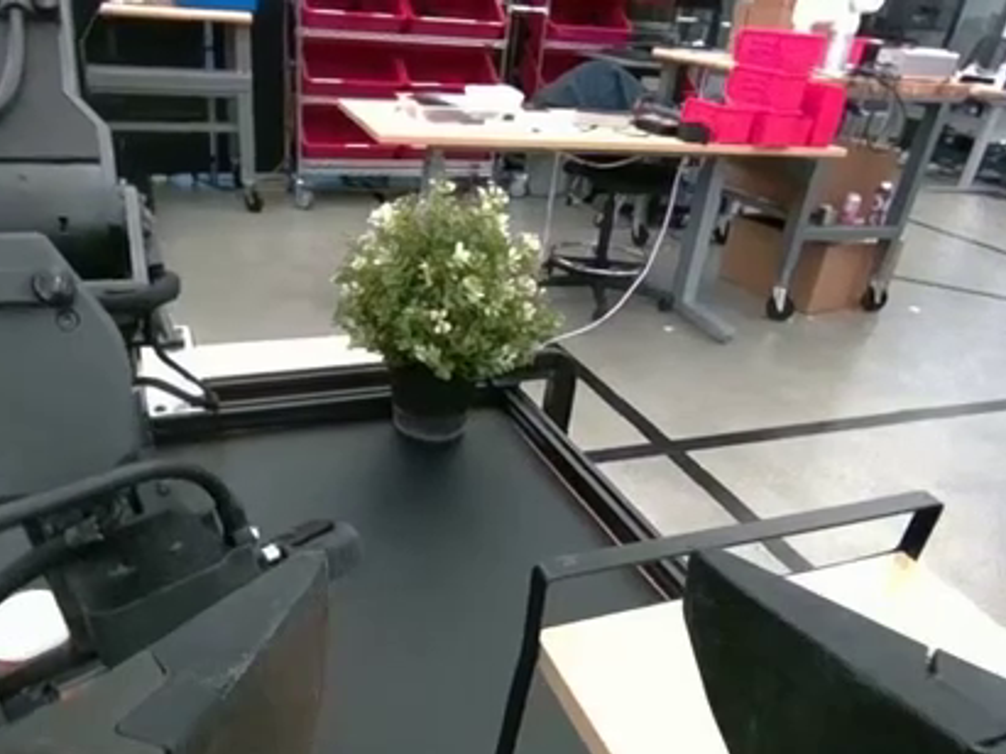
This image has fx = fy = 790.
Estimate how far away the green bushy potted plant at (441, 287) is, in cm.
63.4
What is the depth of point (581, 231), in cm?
379.6
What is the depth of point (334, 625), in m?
0.506
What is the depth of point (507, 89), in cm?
297.8
